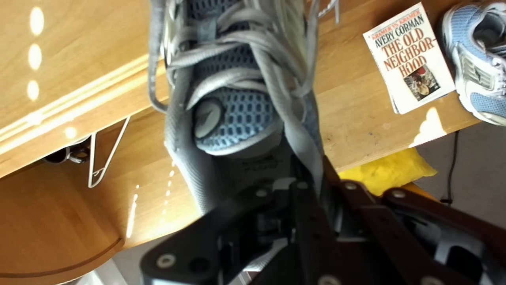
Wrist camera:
| the white book at [401, 40] size along longest axis | 6.9 inches |
